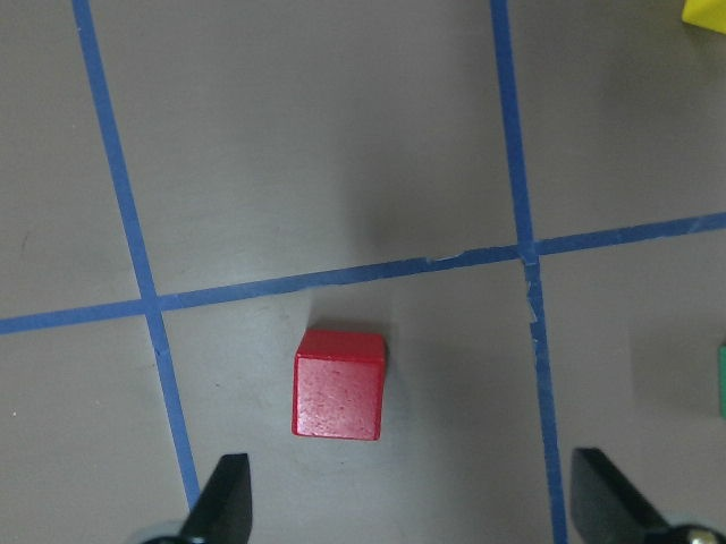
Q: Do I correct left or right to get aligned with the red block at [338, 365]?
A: left
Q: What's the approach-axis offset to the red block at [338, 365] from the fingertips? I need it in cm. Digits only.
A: 12.5
